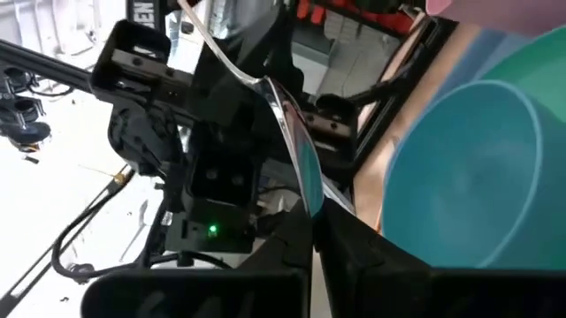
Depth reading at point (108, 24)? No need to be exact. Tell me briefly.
Close to 3.10 m.
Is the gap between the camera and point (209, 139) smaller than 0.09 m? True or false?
false
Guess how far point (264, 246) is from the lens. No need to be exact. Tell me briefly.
It's 0.07 m away.
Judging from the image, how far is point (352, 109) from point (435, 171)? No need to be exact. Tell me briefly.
Around 0.11 m.
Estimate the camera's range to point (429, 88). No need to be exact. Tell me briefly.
Depth: 0.43 m.
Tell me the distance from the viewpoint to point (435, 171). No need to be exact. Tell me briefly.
0.27 m from the camera.
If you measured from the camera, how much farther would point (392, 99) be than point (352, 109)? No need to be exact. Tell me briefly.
It's 0.28 m deeper.
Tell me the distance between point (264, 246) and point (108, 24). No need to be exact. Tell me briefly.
Looks like 3.90 m.
